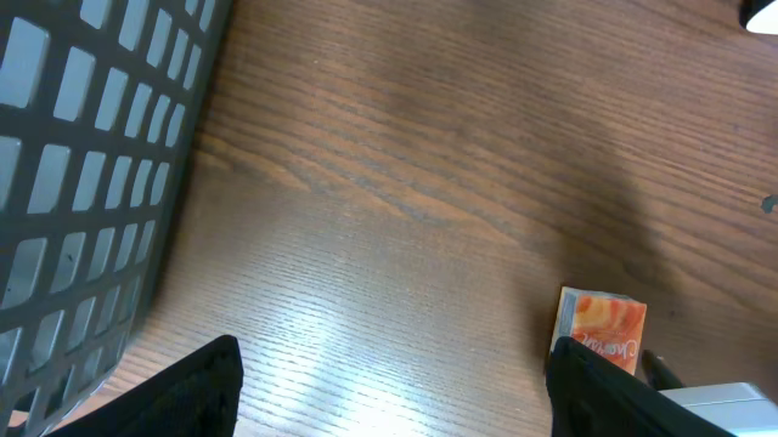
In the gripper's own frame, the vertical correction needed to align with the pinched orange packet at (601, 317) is 106 mm down.
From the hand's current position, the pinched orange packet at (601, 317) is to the right.
